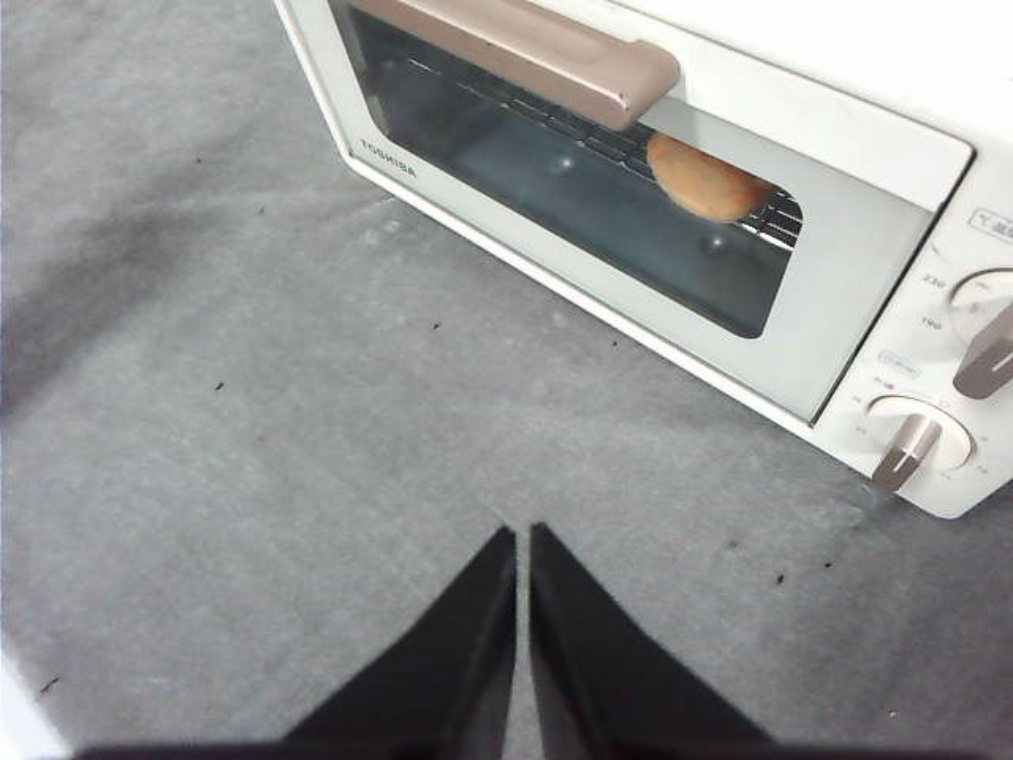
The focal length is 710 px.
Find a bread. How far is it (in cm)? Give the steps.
Position in the image: (716, 190)
Opposite edges: (647, 159), (752, 207)
Size in pixels = √((752 - 647)² + (207 - 159)²) = 115 px
Physical size ≈ 4.5 cm
Depth = focal length · physical size / size in pixels = 710 · 4.5 / 115 = 27.8 cm
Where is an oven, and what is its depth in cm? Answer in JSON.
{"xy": [515, 117], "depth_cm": 43.4}
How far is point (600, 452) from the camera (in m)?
0.353
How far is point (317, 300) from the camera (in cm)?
41.5
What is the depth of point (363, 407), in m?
0.378
